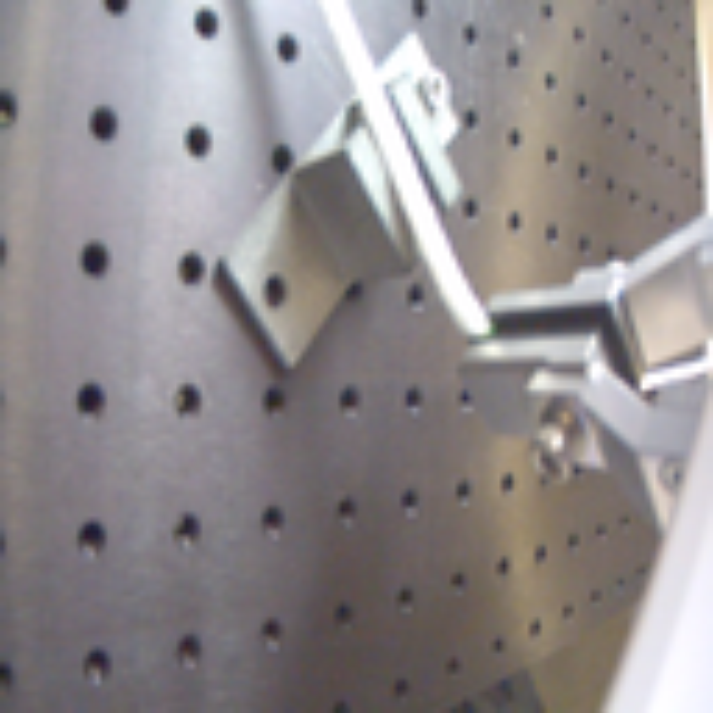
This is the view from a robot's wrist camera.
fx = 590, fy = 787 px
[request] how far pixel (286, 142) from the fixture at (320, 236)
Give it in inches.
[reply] 0.9 in
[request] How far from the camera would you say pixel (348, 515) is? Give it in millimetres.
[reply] 178 mm
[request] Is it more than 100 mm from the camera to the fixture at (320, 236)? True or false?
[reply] True
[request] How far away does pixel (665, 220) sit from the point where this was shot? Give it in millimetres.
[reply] 303 mm
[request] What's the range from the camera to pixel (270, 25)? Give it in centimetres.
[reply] 15.3 cm
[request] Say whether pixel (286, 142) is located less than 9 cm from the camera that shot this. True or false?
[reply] False
